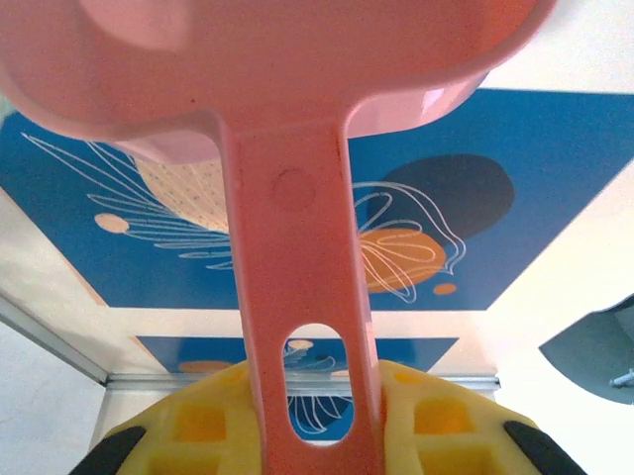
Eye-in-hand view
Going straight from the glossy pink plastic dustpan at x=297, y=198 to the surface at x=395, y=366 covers 4 cm.
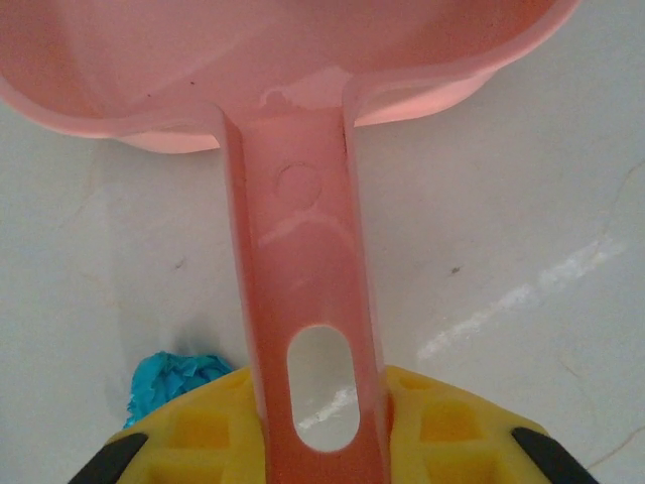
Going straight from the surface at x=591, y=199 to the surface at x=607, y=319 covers 4 cm.
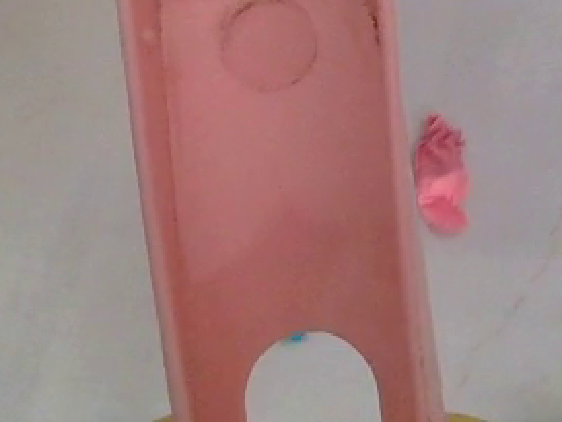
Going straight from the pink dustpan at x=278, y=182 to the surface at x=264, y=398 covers 41 cm.
